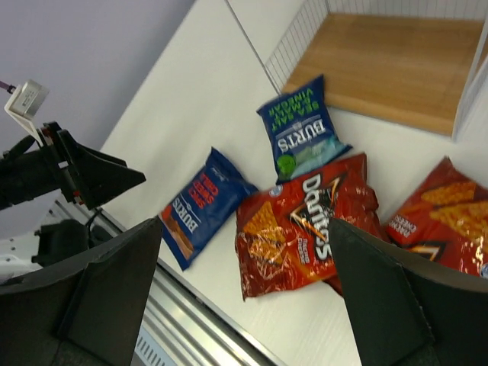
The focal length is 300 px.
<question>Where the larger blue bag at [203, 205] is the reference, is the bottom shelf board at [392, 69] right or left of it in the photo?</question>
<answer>right</answer>
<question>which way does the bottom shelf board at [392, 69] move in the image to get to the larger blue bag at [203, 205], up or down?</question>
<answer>down</answer>
